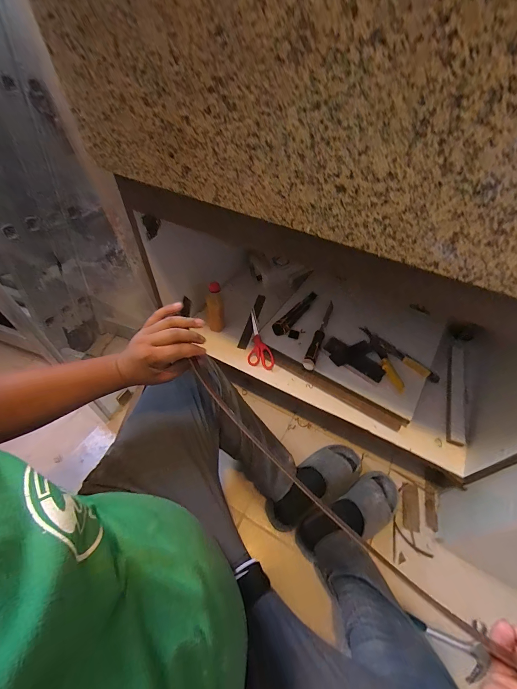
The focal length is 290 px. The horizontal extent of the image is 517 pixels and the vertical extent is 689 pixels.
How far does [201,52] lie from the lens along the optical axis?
0.349 metres

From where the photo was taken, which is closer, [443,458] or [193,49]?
[193,49]

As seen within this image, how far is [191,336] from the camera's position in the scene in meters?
0.433

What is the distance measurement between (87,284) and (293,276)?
0.734 m

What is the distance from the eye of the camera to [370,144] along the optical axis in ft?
1.009

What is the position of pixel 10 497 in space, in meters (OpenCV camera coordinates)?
(-0.185, 0.114, 0.219)

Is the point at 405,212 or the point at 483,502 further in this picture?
the point at 483,502

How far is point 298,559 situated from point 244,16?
942mm

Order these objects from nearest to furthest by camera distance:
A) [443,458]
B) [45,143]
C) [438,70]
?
[438,70] < [443,458] < [45,143]

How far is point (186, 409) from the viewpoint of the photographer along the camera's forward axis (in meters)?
0.580

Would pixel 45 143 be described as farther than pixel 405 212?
Yes

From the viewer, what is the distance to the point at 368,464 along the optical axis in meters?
0.864

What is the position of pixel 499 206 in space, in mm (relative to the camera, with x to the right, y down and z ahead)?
(239, -137, 291)

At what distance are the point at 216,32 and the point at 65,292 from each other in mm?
964

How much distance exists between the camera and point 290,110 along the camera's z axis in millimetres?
325

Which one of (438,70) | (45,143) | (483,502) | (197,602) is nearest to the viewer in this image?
(438,70)

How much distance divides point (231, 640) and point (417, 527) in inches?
25.62

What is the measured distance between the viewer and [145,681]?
0.655 feet

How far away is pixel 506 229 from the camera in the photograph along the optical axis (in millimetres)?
301

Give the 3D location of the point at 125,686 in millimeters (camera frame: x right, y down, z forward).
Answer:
(-84, 217, 187)

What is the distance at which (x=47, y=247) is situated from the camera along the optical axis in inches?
34.72

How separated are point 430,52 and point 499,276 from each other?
230 millimetres

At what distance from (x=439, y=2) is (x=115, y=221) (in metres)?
0.662
